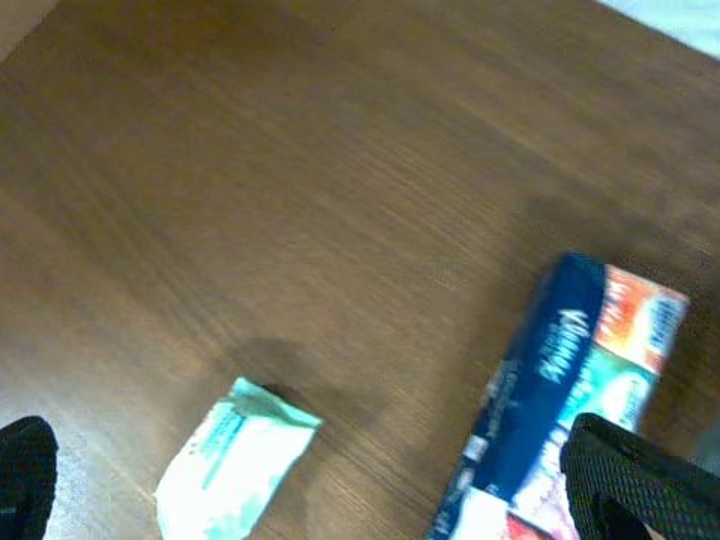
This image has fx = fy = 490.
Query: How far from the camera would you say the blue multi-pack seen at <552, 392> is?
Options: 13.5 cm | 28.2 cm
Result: 28.2 cm
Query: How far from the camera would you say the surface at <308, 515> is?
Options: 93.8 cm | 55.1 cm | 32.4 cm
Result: 32.4 cm
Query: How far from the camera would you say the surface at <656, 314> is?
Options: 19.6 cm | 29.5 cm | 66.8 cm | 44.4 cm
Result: 29.5 cm
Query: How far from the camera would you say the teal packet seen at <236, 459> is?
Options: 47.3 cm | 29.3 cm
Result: 29.3 cm
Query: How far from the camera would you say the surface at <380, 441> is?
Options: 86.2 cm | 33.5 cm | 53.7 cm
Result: 33.5 cm
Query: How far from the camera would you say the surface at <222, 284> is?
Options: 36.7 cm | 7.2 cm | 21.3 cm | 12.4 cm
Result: 36.7 cm
